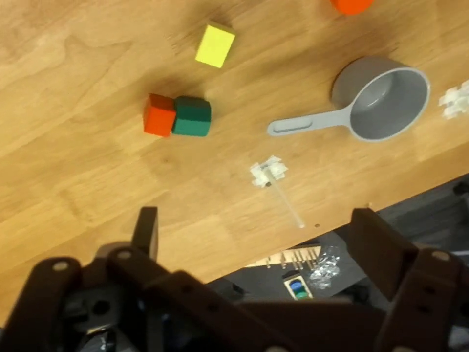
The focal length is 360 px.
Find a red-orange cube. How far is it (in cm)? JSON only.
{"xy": [159, 118], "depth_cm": 37.7}
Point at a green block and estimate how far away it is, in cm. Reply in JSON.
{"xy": [191, 125], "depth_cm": 38.4}
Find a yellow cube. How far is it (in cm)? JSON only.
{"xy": [217, 39], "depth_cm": 34.1}
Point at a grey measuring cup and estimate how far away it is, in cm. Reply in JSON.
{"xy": [380, 89], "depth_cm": 42.5}
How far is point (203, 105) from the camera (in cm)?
39.3
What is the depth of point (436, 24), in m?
0.389
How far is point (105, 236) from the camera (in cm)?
52.4
